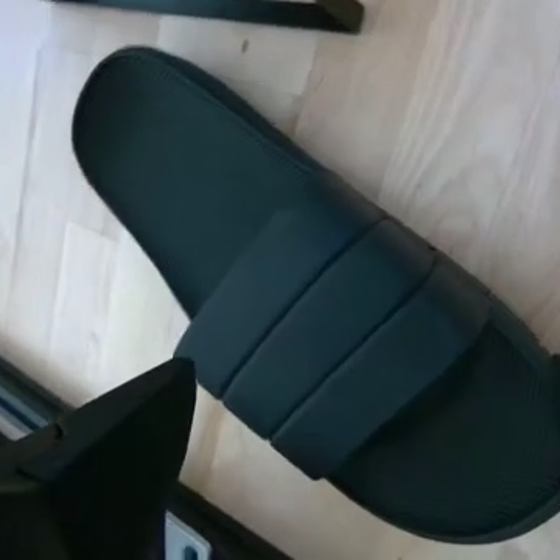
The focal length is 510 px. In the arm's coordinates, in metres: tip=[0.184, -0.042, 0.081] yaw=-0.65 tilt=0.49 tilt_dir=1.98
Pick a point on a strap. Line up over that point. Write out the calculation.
Strap: pixel (409, 352)
Spot straight below the gripper: (442, 321)
Error right in the picture ≈ -0.011 m
Error up in the picture ≈ -0.011 m
Picture right, in the arm's axes = (cos(yaw), sin(yaw)) = (cos(-0.65), sin(-0.65)) = (0.796, -0.605)
Picture up, in the arm's axes = (-sin(yaw), cos(yaw)) = (0.605, 0.796)
Move = error right × picture right + error up × picture up = -0.011 × (0.796, -0.605) + (-0.011) × (0.605, 0.796) = (-0.015, -0.002) m
Goal = tip + move = (0.184, -0.042) + (-0.015, -0.002) = (0.169, -0.044) m
Length of the move = √((-0.015)² + (-0.002)²) = 0.015 m
Lined up to begin with (within 0.02 m)? 0.015 < 0.02, so yes
